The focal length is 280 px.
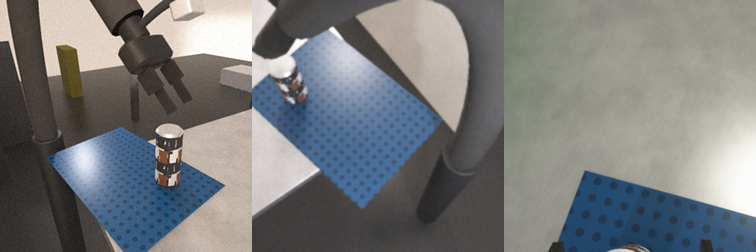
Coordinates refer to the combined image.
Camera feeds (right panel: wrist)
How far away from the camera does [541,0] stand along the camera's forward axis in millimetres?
444

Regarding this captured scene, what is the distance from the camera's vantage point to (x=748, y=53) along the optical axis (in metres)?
0.385

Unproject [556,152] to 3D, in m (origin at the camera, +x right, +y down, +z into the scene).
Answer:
(-0.088, 0.032, 0.350)

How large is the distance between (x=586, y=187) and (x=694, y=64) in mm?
220

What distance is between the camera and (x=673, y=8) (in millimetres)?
424

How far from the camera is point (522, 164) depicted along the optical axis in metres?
0.347

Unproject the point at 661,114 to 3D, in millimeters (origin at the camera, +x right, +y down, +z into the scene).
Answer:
(41, -15, 359)

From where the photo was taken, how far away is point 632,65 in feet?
1.277

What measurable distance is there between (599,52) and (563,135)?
129mm

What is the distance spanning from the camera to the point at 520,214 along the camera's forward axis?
326mm

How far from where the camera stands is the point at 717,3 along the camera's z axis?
0.423m

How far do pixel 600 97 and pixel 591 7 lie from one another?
157mm

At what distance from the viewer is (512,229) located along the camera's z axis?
320mm

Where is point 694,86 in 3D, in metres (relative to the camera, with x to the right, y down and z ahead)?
(0.088, -0.055, 0.371)

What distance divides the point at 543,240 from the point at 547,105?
0.163 m

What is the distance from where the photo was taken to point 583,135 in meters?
0.355
